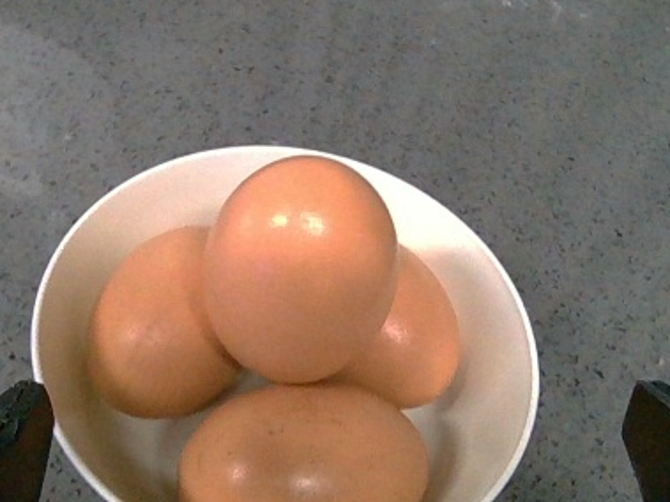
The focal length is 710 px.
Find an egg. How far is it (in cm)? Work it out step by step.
Position in the image: (297, 474)
Opposite edges: (179, 473), (426, 473)
Size in the image = 426 − 179 = 247 px
Actual size ≈ 5.3 cm
Depth = focal length × actual size ÷ size in the image = 710 × 5.3 ÷ 247 = 15.2 cm
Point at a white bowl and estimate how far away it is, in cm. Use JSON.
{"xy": [474, 428], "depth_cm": 16.9}
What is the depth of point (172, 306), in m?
0.166
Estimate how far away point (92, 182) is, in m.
0.249
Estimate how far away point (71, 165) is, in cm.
25.4
